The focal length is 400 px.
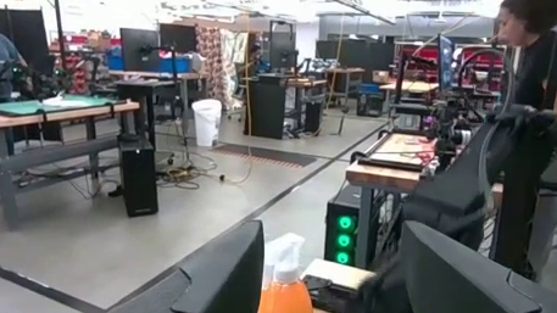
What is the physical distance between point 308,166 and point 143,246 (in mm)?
2567

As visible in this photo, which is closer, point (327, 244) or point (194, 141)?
point (327, 244)

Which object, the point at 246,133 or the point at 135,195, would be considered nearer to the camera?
the point at 135,195

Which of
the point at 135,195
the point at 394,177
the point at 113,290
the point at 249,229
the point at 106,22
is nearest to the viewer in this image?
the point at 249,229

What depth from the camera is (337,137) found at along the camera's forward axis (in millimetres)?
6393

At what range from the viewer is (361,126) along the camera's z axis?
20.865 ft

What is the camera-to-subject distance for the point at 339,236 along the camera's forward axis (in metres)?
2.393

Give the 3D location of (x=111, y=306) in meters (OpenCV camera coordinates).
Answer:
(-0.923, 0.832, 2.199)

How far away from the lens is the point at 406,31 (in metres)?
5.538

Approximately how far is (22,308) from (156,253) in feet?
2.735

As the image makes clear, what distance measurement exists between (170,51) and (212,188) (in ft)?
6.656

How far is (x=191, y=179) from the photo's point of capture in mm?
4398

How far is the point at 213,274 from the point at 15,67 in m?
4.174

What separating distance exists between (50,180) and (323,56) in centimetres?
400.1

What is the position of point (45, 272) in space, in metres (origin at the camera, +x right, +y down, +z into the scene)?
(-1.467, 0.734, 2.533)

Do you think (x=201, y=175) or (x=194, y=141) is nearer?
(x=201, y=175)

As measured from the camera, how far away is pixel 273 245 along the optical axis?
1.633 ft

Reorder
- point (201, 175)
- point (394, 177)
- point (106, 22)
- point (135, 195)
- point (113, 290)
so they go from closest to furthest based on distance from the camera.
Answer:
point (394, 177)
point (113, 290)
point (135, 195)
point (201, 175)
point (106, 22)

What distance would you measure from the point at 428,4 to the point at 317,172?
2739mm

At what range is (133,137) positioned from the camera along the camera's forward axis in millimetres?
3715

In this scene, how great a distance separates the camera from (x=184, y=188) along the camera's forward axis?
4.132 metres

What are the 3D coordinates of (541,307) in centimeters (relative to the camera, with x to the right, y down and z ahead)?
(4.2, 2.4, 5.9)

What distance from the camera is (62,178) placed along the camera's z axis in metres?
3.594
